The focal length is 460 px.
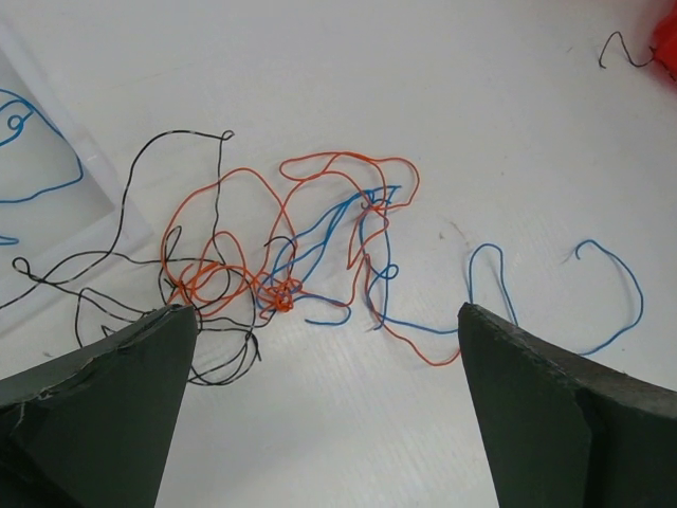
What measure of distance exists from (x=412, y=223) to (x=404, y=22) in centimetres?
19.2

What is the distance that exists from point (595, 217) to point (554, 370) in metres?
0.38

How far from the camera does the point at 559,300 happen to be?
39.1 cm

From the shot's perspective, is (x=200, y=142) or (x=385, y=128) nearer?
(x=200, y=142)

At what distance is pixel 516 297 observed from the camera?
1.260ft

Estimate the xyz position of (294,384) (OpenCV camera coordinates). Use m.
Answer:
(-0.032, 0.095, 0.333)

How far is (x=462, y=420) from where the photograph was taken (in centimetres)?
35.2

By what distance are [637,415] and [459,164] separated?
0.36m

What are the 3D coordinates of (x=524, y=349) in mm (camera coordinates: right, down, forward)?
(41, 21, 101)

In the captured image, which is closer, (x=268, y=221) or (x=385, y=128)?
(x=268, y=221)

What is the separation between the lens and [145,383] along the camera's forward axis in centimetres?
11.0

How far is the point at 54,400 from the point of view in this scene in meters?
0.07

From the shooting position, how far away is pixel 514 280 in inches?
15.23

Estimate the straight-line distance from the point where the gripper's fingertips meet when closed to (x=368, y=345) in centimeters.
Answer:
20.9

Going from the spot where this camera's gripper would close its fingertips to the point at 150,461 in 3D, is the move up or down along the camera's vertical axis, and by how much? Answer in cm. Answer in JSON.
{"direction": "down", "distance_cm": 3.2}

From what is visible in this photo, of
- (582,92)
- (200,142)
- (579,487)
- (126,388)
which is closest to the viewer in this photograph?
(579,487)

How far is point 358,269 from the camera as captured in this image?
0.36m

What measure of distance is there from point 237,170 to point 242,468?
0.713ft

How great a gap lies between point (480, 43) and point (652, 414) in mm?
440

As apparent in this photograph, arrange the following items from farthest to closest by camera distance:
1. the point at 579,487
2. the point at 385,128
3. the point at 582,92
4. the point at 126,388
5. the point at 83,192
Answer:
the point at 582,92, the point at 385,128, the point at 83,192, the point at 126,388, the point at 579,487

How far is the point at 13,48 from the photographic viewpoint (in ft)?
0.98

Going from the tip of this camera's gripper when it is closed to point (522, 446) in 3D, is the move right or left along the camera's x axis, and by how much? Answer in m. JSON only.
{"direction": "right", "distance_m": 0.045}

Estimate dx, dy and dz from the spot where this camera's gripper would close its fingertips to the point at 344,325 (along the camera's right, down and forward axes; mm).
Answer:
(8, 34, 201)

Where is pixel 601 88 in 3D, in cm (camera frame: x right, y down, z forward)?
(25.6, -16.1, 45.0)

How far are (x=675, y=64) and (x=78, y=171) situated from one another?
1.764 feet

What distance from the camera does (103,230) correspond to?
0.955ft

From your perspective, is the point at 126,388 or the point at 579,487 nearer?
the point at 579,487
